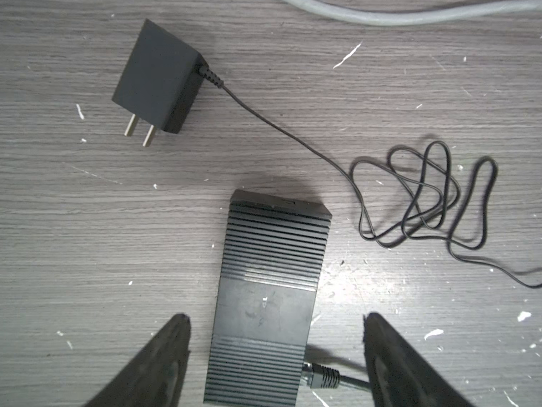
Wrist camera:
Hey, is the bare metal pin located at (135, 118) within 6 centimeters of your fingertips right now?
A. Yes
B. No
B
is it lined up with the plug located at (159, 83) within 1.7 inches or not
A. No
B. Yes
A
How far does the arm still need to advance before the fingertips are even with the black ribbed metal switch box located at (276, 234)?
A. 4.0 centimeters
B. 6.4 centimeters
B
